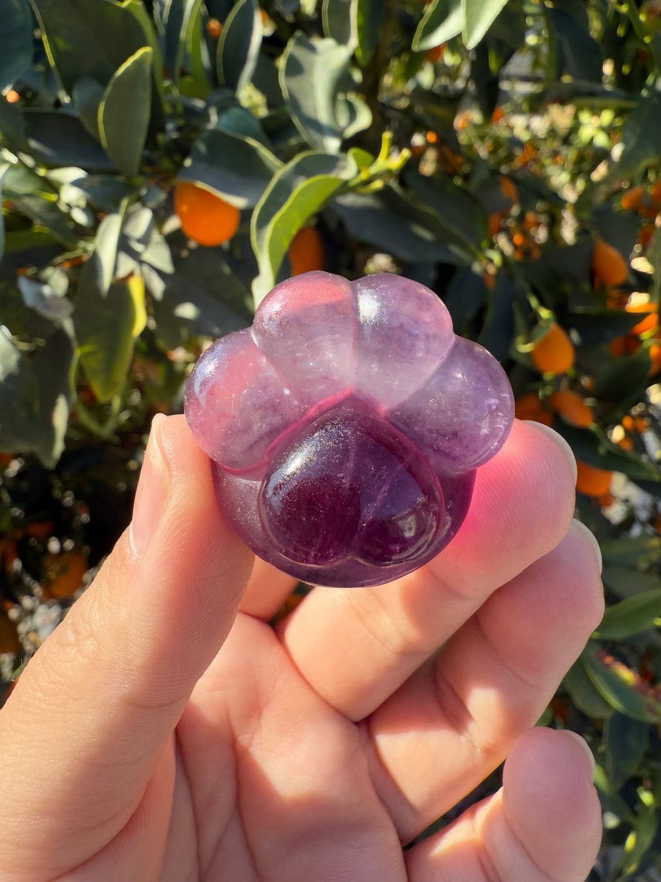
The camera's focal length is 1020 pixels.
What is the distance between the camera and the green leaf @ (291, 209)?
=> 25.6 centimeters
What's the depth to the orange citrus fruit @ (204, 215)?
=> 29.5 centimeters
